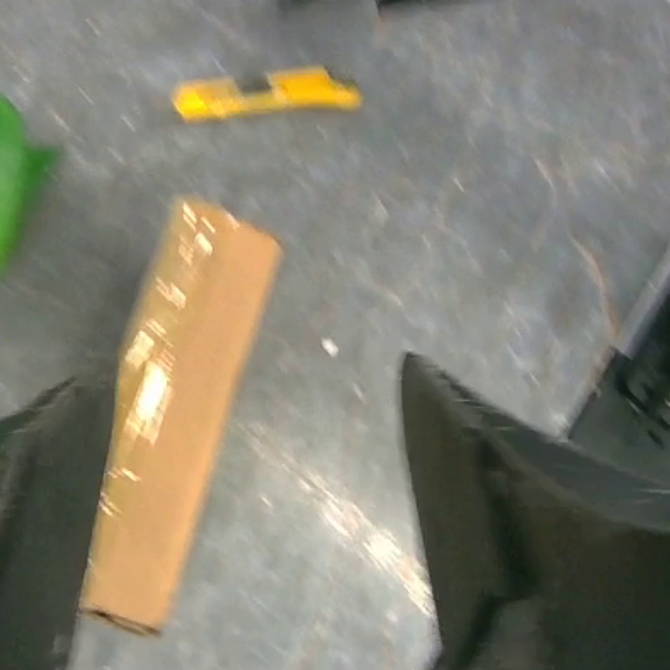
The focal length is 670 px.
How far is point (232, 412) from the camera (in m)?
0.381
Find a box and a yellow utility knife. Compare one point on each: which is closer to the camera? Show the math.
Box: pixel (208, 283), depth: about 30.2 cm
Yellow utility knife: pixel (310, 87), depth: about 45.9 cm
Depths: 30.2 < 45.9
Answer: box
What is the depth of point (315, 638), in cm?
35.1
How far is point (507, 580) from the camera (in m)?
0.081
